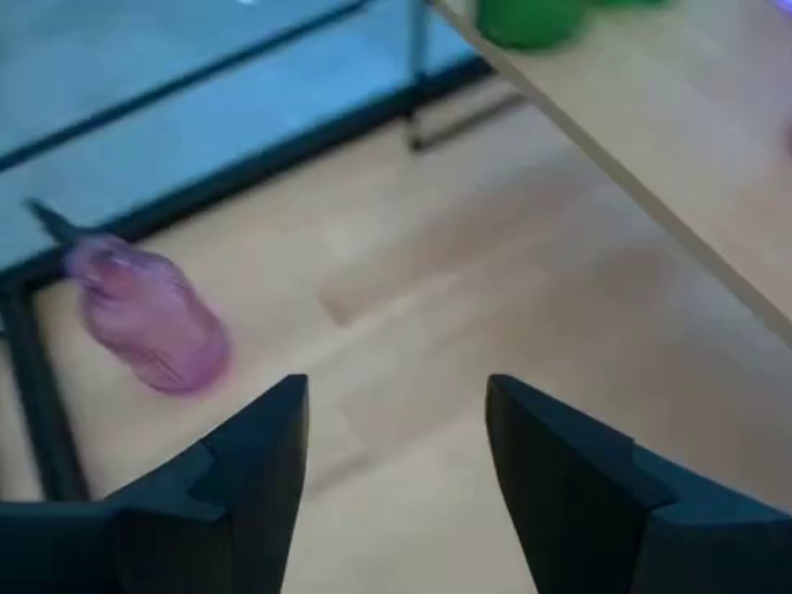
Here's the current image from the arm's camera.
What's the spacing between the jaw tips and the ribbed pink vase seen at (152, 322) (inches)? Tell me briefly. -> Around 8.4 in to the ribbed pink vase seen at (152, 322).
